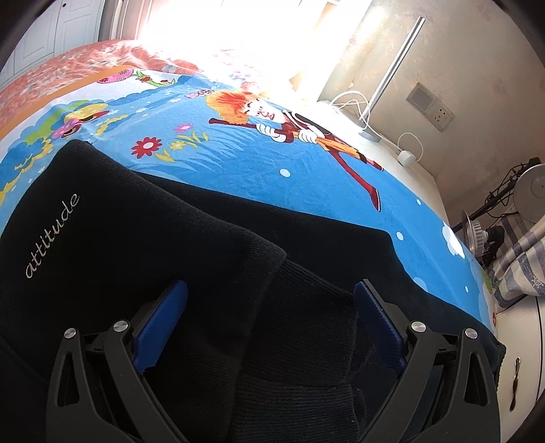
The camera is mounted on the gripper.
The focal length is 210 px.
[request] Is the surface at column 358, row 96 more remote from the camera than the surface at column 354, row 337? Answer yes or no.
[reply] Yes
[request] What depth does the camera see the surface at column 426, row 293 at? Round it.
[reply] About 7 inches
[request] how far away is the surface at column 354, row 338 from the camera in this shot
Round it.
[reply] About 4 inches
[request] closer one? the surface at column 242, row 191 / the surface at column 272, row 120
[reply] The surface at column 242, row 191
